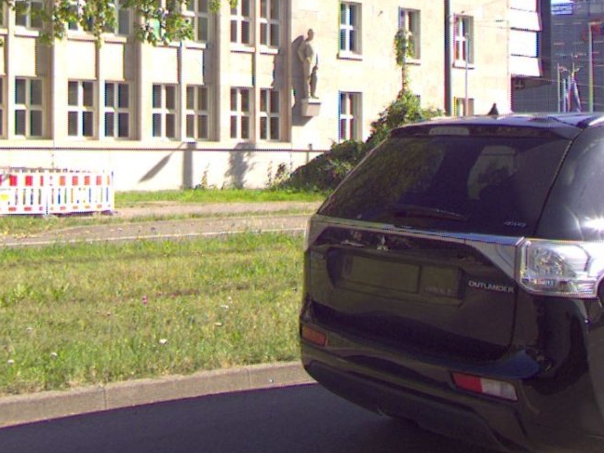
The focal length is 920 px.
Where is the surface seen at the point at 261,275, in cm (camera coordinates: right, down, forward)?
(-17, 19, 378)

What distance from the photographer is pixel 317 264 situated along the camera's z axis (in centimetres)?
360

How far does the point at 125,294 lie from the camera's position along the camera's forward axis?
819cm

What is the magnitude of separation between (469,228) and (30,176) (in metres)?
19.1

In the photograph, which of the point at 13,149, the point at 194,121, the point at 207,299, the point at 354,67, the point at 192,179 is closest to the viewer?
the point at 207,299

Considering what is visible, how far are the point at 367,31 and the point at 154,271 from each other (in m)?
30.0

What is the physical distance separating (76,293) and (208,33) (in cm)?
2645

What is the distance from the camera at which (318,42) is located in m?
36.4

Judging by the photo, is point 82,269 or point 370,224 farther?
point 82,269

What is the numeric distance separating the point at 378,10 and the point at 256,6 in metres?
5.04

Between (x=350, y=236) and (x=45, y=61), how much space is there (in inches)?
1102

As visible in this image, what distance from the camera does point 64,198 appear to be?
21.6m

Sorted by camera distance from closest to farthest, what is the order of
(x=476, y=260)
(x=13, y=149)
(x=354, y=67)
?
1. (x=476, y=260)
2. (x=13, y=149)
3. (x=354, y=67)

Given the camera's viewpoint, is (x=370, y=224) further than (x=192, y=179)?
No

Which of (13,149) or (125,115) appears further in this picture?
(125,115)

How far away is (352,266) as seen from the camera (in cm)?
361

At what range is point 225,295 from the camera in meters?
8.11

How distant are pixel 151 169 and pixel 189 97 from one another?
3157 mm

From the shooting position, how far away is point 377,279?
11.4ft

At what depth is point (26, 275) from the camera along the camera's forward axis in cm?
869

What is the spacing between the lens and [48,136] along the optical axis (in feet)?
96.5

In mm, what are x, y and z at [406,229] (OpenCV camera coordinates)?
(359, 6, 3342)

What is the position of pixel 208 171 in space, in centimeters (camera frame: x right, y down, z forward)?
(-342, -193, 3349)
